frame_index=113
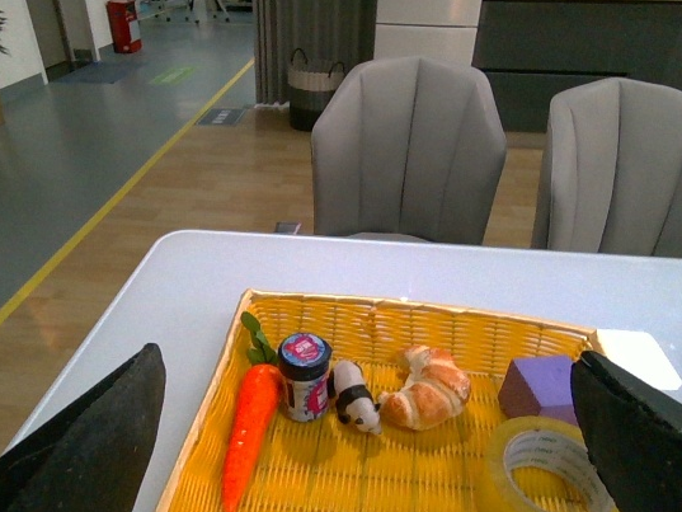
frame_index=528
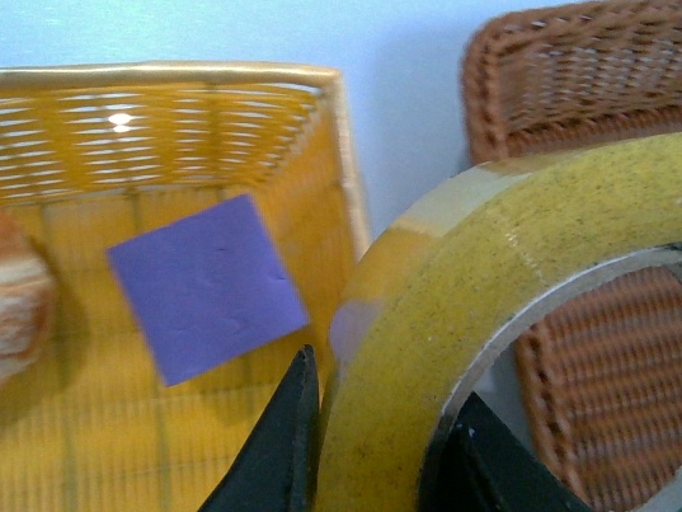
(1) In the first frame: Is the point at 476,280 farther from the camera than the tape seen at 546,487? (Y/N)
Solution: Y.
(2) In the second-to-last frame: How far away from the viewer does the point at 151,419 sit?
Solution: I'd say 9.2 centimetres.
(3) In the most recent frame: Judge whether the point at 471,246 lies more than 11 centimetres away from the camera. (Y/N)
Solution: N.
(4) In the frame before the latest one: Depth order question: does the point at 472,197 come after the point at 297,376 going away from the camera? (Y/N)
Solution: Y.
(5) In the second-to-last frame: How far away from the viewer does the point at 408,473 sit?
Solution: The camera is 45.2 centimetres from the point at 408,473.
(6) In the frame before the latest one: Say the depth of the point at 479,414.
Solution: The depth is 51.3 centimetres.
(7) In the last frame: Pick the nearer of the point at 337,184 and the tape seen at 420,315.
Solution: Pretty sure it's the tape seen at 420,315.
